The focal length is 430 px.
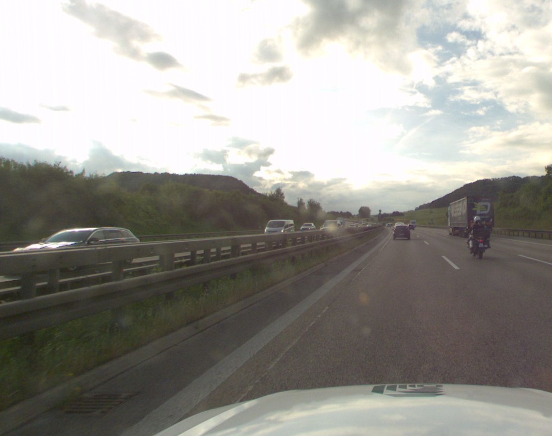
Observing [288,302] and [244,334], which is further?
[288,302]

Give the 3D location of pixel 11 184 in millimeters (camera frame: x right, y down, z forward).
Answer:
(-16397, -2136, 34860)

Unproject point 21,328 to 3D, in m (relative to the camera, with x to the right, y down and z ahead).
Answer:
(-2.21, 1.01, 4.85)

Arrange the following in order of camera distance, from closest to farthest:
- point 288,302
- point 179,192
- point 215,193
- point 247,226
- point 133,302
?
point 133,302 < point 288,302 < point 179,192 < point 215,193 < point 247,226

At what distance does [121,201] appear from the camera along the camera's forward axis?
4469 cm

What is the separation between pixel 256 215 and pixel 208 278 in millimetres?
67872

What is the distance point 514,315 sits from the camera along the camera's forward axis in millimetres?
6218

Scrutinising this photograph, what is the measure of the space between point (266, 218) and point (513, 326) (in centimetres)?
7585

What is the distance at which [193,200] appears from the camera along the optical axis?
202ft

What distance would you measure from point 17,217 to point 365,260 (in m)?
26.4

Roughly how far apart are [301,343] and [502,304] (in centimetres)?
388

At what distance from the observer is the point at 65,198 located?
37862 millimetres

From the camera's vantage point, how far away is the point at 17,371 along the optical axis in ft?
15.2

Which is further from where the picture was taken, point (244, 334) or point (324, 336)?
point (244, 334)

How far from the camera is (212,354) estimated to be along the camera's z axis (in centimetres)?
564

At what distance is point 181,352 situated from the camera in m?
5.84

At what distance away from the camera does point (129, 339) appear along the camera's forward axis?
5968mm

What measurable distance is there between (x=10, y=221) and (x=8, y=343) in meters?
32.2

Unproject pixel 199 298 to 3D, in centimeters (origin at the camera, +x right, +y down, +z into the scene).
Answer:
(-119, 137, 817)

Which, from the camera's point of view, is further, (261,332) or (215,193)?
(215,193)

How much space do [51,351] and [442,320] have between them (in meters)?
4.81

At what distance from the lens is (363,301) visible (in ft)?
28.2

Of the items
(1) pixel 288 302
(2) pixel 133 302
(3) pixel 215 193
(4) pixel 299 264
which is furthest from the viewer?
(3) pixel 215 193
